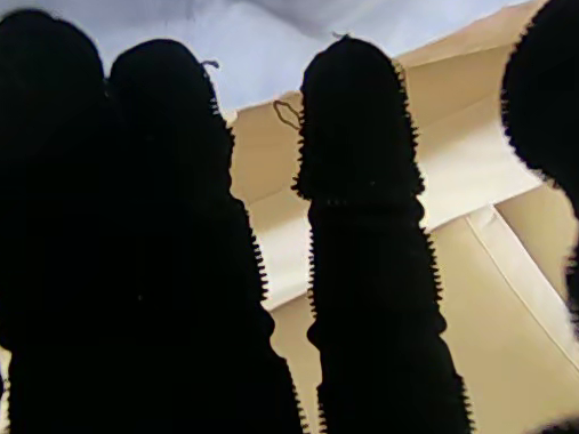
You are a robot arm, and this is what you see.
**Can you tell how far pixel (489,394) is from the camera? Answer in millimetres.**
about 541 mm

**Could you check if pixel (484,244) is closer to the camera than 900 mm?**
yes

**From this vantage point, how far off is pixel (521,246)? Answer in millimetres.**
about 580 mm

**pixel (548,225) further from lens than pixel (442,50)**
yes

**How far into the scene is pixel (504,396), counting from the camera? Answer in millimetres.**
about 544 mm

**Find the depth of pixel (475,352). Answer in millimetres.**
about 546 mm

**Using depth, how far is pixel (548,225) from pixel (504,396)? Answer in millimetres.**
about 165 mm

